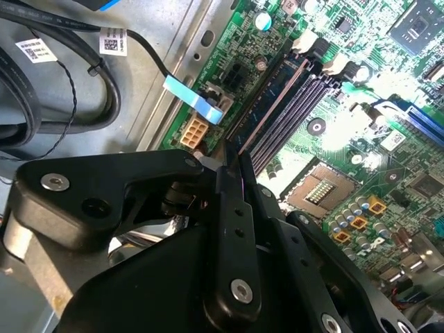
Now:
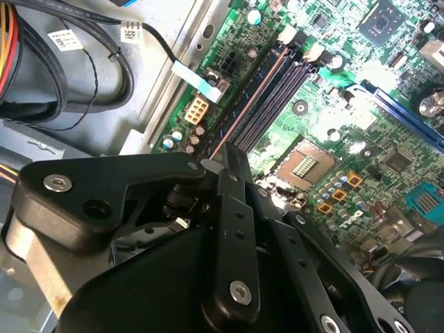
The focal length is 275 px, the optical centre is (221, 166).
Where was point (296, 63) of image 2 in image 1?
[313, 76]
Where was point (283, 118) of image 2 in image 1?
[296, 139]
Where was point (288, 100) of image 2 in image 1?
[303, 119]
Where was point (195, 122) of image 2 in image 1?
[192, 145]
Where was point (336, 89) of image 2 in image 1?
[359, 105]
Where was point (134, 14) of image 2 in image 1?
[117, 19]
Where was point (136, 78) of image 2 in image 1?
[123, 94]
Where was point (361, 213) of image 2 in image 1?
[382, 240]
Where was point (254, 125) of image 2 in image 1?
[262, 148]
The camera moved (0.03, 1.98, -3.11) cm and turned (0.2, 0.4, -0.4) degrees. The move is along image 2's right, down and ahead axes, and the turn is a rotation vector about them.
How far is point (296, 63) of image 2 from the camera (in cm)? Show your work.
In image 1: (313, 76)
Lens distortion: small
With the camera's turn undone = (313, 76) rotated by (-0.2, -0.4, 0.4) degrees = (311, 78)
Disparity in x = 311 - 296 = 15 px
Pixels from centre = 311 - 221 = 90 px
Depth = (focal length × move right - pixels from centre × move ahead) / disparity = (275 × 0.03 - 90 × (-3.11)) / 15 = (8.25 - (-279.9)) / 15 = 288.15 / 15 = 19.2 cm
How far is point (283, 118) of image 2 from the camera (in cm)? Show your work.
In image 1: (296, 139)
Lens distortion: small
With the camera's turn undone = (296, 139) rotated by (-0.2, -0.4, 0.4) degrees = (294, 141)
Disparity in y = 141 - 118 = 23 px
Pixels from centre = 141 - 166 = -25 px
Depth = (focal length × move down - pixels from centre × move ahead) / disparity = (275 × 1.98 - (-25) × (-3.11)) / 23 = (544.5 - 77.75) / 23 = 466.75 / 23 = 20.3 cm
